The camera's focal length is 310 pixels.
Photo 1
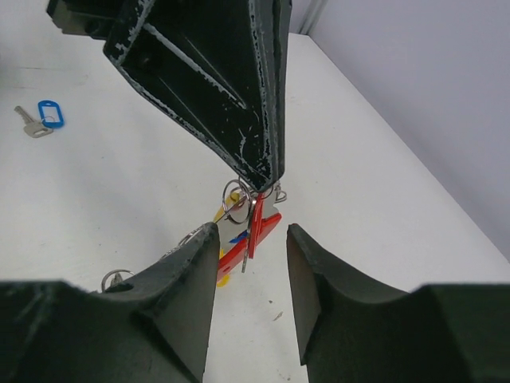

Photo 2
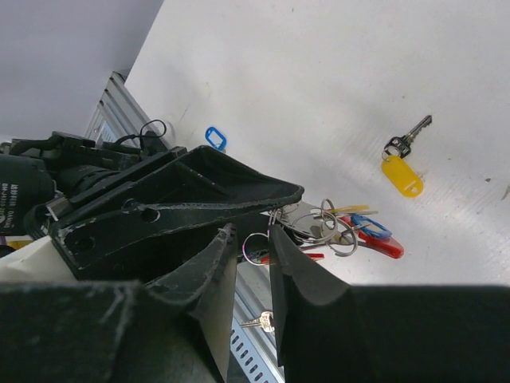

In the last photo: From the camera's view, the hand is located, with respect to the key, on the left.
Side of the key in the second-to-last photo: left.
